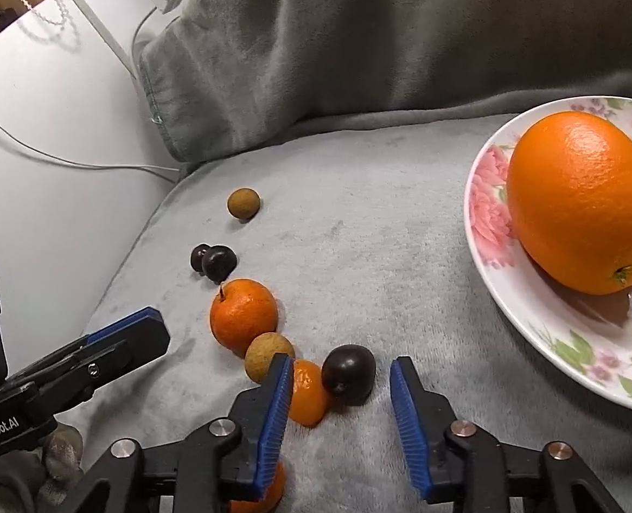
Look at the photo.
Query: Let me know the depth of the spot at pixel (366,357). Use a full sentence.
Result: From the look of it, the spot at pixel (366,357) is 0.129 meters from the camera.
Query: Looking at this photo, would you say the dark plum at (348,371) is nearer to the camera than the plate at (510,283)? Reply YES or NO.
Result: NO.
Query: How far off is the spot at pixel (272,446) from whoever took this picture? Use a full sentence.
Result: The spot at pixel (272,446) has a depth from the camera of 0.077 meters.
